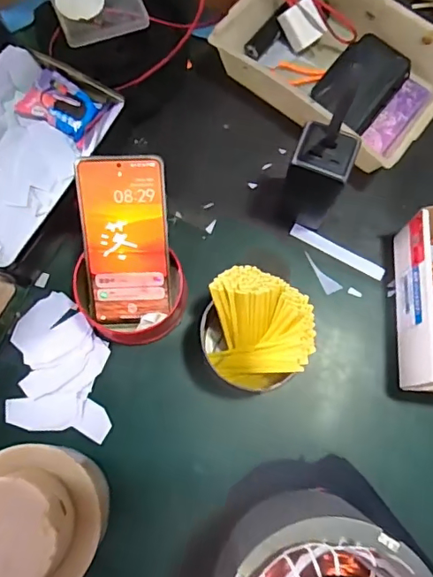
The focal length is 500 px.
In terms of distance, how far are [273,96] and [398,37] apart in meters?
0.16

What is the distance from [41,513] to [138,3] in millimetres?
533

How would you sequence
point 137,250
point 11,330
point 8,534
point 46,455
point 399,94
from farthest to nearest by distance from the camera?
1. point 399,94
2. point 11,330
3. point 137,250
4. point 46,455
5. point 8,534

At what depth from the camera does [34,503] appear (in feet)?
1.13

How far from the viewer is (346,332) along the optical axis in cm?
52.0

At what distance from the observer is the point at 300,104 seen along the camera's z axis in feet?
1.78

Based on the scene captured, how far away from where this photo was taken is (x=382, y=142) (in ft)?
1.86

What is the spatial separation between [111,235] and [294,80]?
0.995 ft

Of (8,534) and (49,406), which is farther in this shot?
(49,406)

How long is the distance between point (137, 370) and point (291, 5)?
45.1 centimetres

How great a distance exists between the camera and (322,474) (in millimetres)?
489

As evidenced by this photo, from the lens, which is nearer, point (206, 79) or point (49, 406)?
point (49, 406)

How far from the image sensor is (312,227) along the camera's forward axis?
1.807 feet

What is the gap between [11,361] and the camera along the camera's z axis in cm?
51.5

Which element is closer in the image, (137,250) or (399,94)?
(137,250)

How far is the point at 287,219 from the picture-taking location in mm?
555

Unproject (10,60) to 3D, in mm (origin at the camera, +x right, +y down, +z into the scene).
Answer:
(-216, -239, 519)

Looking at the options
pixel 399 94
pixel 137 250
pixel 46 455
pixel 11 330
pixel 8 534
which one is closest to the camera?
pixel 8 534

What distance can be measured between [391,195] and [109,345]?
13.67 inches

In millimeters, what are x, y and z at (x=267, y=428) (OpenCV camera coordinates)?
(51, 139, 502)

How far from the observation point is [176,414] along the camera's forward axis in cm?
50.5

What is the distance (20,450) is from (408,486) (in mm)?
363

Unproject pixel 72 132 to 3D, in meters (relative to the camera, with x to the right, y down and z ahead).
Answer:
(-0.154, -0.168, 0.531)
